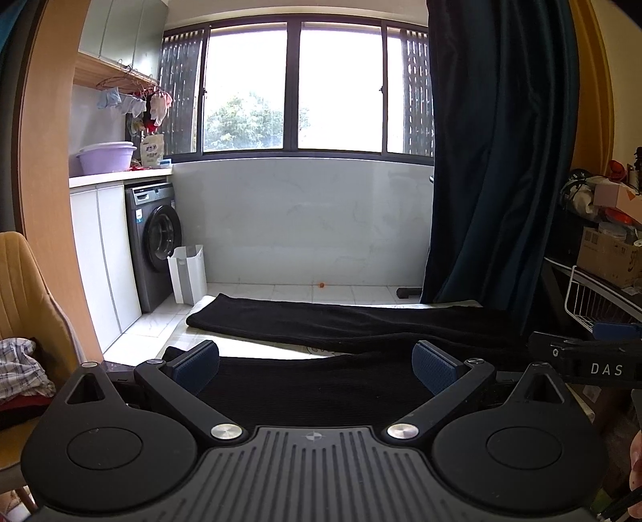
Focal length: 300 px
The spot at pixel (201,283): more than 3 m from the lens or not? no
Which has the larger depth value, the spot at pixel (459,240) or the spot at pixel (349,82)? the spot at pixel (349,82)
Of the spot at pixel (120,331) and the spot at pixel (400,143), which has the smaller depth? the spot at pixel (120,331)
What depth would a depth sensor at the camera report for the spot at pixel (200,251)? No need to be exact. about 2.1 m
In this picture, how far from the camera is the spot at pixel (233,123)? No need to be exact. about 2.0 m
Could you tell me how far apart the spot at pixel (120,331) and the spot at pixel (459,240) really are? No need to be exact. about 1.8 m
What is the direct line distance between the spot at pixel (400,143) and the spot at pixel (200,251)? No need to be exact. about 1.7 m
